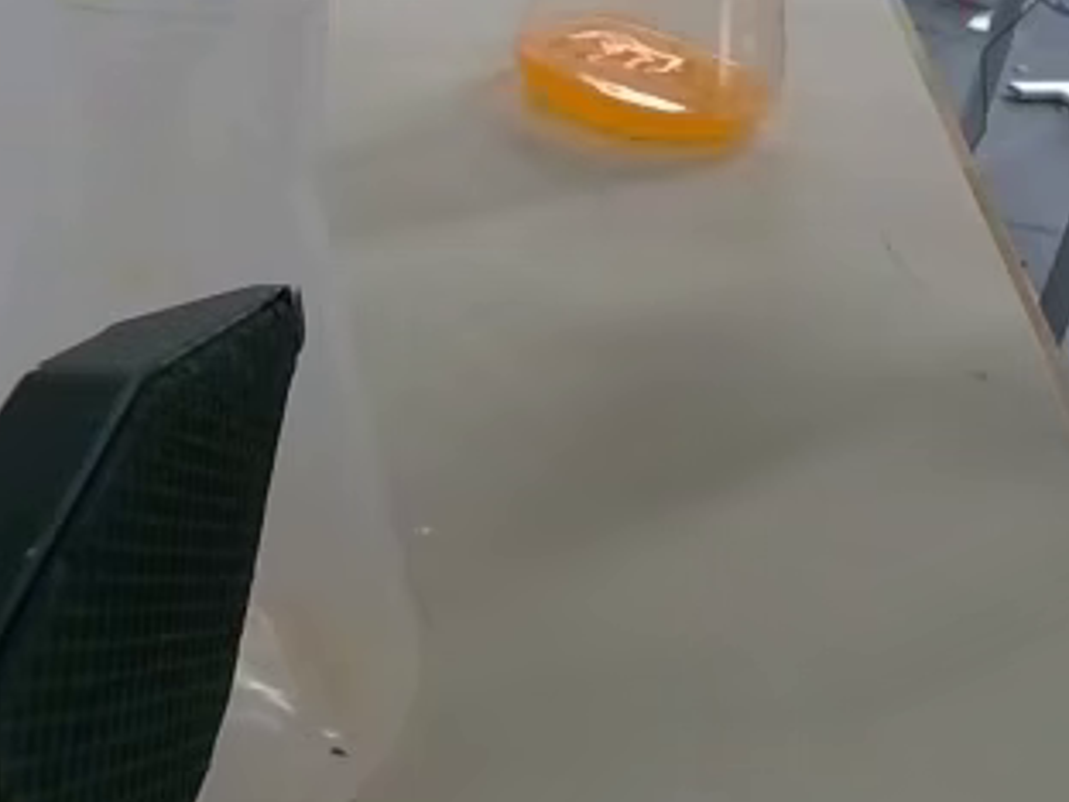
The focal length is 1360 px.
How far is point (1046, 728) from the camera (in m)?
0.24
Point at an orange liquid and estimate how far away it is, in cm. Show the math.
Position in the image: (608, 77)
Edge pixels: (519, 58), (764, 107)
Apparent size = √((764 − 519)² + (107 − 58)²) = 250 px
Real size ≈ 8.6 cm
Distance = focal length × real size / apparent size = 1360 × 8.6 / 250 = 46.8 cm
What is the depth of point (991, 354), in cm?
36.4
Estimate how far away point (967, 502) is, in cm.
29.8
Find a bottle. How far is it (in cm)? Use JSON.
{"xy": [652, 25], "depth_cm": 44.3}
